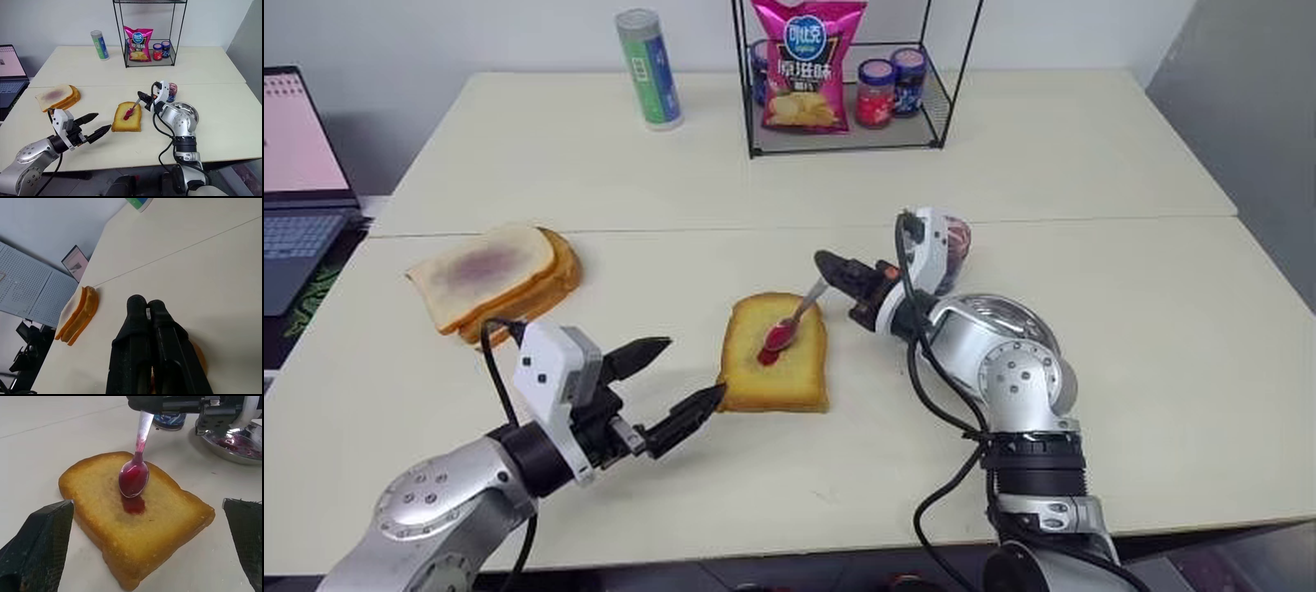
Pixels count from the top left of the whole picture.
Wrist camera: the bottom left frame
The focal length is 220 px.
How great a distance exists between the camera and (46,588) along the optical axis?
7.0cm

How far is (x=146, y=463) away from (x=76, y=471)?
0.256 ft

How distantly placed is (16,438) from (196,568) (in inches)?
10.74

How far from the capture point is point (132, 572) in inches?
6.19

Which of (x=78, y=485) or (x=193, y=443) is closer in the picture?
(x=78, y=485)

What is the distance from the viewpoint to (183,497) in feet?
0.701

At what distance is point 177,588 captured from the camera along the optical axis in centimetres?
17.5

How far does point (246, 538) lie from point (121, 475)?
13.1 centimetres

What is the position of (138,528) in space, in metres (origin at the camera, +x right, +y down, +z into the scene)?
(0.006, 0.029, 0.181)

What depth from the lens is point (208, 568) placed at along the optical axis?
0.192 metres

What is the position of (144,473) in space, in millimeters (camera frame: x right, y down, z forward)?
(12, -19, 195)

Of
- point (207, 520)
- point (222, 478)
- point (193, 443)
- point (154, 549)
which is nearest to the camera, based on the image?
point (154, 549)

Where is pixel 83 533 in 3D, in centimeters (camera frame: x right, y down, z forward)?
(-4.4, 3.6, 20.2)

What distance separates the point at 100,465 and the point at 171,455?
4.65 inches

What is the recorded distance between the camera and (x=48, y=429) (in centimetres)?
32.0

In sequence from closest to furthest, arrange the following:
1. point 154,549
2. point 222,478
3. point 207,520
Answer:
point 154,549, point 207,520, point 222,478

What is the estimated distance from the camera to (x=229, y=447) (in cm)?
34.0

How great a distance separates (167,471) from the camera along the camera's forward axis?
28.1cm

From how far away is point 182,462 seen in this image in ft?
0.985

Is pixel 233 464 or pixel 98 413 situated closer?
pixel 233 464

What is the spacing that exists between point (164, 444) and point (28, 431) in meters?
0.199

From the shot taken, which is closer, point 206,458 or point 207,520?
point 207,520

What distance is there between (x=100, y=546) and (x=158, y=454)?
175mm
